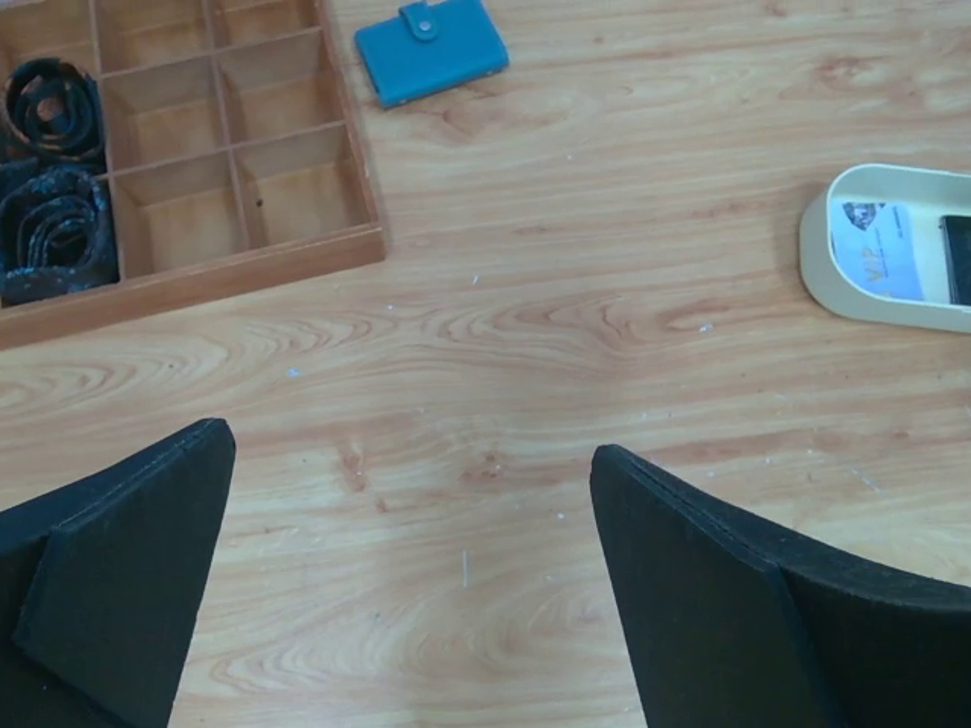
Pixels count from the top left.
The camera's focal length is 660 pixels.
(1) The card holder at <430, 49> closer than 22 cm to the fingertips?
Solution: No
